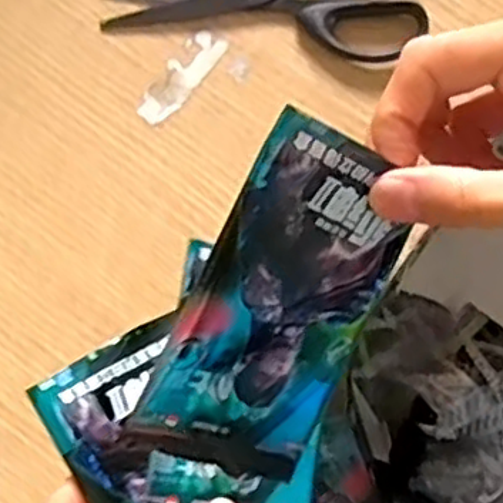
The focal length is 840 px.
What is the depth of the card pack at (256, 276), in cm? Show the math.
Edges: (355, 142), (198, 461)
Physical span ≈ 11.9 cm
Span in pixels = √((355 − 198)² + (461 − 142)²) = 356 px
Depth = focal length × physical span ÷ span in pixels = 840 × 11.9 ÷ 356 = 28.1 cm
